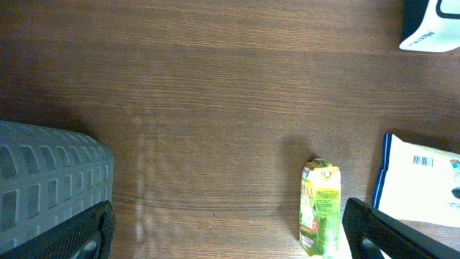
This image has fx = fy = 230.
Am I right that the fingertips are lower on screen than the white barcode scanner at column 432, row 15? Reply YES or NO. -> YES
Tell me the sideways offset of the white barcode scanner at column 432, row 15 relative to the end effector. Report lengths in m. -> 0.281 metres right
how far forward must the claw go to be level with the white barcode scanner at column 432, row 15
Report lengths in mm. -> roughly 291 millimetres
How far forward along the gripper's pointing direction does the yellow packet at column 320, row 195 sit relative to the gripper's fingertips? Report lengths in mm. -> roughly 181 millimetres
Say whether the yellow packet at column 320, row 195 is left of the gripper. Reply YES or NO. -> NO
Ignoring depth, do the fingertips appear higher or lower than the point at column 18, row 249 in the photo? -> higher
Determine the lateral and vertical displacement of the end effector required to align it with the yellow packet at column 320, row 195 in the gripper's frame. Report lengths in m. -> 0.124 metres right / 0.152 metres down
